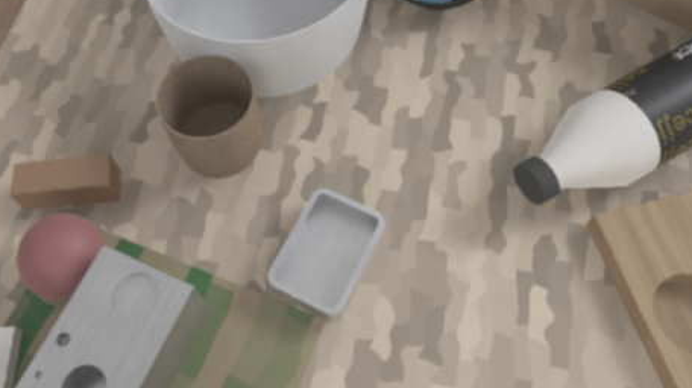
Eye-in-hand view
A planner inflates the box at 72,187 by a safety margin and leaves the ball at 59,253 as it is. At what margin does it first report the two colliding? 0.8 inches.
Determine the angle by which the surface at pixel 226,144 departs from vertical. 1 degree.
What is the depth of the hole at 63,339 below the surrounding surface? 0.3 inches.
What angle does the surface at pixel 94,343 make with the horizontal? 0 degrees.
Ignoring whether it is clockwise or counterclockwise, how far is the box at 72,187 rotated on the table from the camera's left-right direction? 6 degrees.
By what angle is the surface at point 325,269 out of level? 0 degrees.
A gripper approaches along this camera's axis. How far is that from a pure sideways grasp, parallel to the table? 66 degrees.
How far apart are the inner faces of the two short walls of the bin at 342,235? 2.7 inches.
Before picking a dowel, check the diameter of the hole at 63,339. 0.3 inches.
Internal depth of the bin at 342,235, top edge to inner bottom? 0.6 inches.
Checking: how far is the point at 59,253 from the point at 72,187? 2.5 inches.
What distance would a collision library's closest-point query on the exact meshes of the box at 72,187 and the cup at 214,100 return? 1.7 inches.
